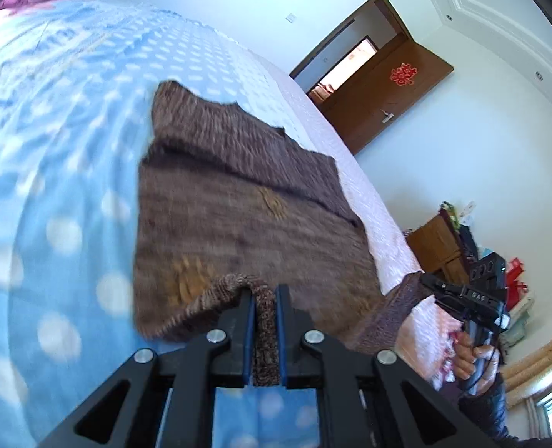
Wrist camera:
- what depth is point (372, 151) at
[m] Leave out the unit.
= 2.369
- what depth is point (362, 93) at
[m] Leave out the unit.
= 2.411
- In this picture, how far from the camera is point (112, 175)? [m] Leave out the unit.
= 0.173
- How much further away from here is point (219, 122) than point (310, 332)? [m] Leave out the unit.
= 0.257
